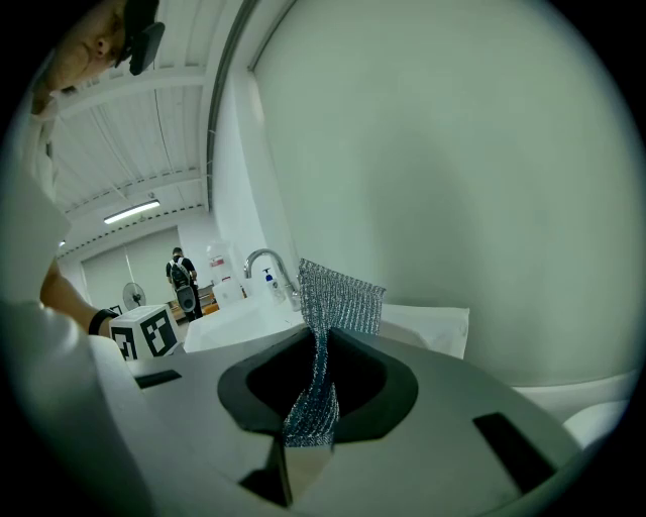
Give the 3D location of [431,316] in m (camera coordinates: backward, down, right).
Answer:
(-0.251, 0.126, 0.218)

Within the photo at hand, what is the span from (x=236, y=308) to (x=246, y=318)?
0.453 feet

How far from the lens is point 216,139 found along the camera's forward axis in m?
1.35

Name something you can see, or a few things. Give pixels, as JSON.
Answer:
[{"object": "person", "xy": [183, 272]}, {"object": "blue-grey mesh scrubber", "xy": [341, 301]}]

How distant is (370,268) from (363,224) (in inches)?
5.79

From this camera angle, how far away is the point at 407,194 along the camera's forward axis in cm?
34.3

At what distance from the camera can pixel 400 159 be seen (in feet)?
1.07

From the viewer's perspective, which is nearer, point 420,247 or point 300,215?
point 420,247

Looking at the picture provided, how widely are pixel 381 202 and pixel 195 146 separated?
2774 millimetres

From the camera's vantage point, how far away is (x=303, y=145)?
0.57 m

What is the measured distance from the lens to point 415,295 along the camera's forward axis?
39.7 centimetres

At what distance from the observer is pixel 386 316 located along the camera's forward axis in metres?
0.32

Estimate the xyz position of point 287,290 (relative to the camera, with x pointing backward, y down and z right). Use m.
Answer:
(-0.549, 0.137, -0.128)

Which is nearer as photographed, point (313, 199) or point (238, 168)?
point (313, 199)

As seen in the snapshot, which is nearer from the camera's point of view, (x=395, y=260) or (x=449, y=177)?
(x=449, y=177)

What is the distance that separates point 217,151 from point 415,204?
2.07 meters

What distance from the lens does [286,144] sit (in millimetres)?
657

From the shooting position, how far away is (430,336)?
23.1 centimetres
